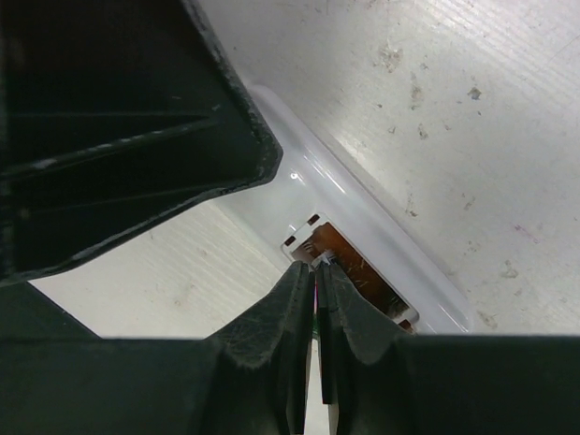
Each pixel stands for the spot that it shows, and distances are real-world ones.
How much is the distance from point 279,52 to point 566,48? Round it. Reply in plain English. It's about 10 cm.
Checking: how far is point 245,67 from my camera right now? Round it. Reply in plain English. Around 16 cm.
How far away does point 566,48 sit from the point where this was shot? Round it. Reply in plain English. Approximately 13 cm.
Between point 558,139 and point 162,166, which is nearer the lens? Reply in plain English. Looks like point 162,166.
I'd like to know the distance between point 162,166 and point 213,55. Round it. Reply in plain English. About 3 cm apart.
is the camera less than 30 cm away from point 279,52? Yes.
